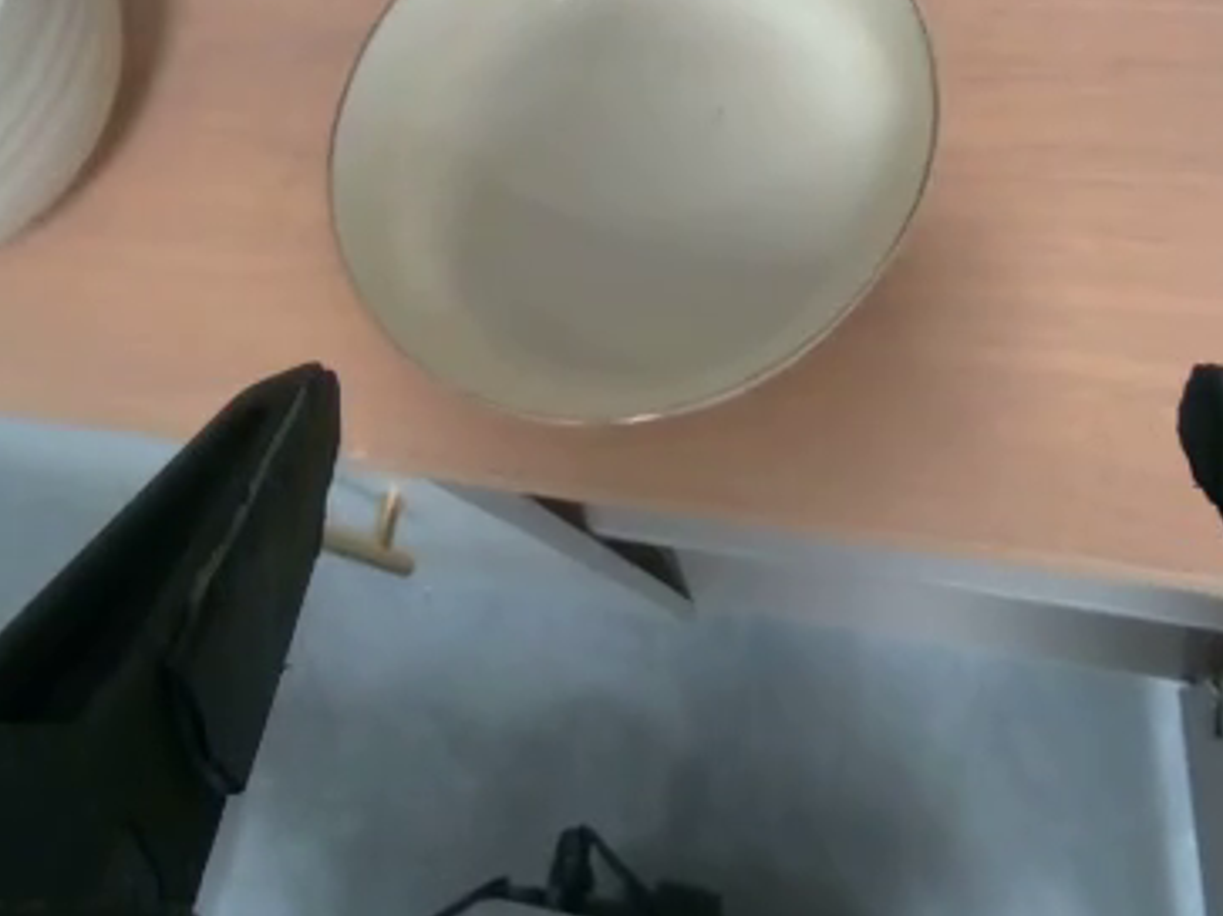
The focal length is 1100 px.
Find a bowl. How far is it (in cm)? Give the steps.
Position in the image: (635, 136)
Endpoints: (331, 144), (931, 144)
Size in the image = 931 − 331 = 600 px
Real size ≈ 14.2 cm
Depth = focal length × real size / size in the image = 1100 × 14.2 / 600 = 26.0 cm
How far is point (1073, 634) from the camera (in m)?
0.80
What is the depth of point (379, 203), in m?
0.26
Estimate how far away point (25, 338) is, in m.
0.27
